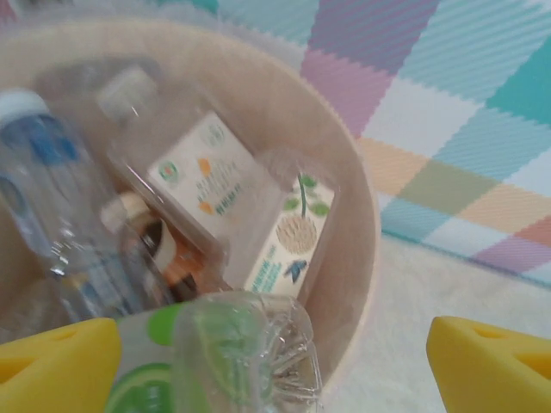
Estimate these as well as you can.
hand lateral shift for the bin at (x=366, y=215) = Right 0.052 m.
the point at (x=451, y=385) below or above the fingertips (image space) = Below.
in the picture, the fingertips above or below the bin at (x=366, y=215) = Below.
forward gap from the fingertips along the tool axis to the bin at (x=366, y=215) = 0.098 m.
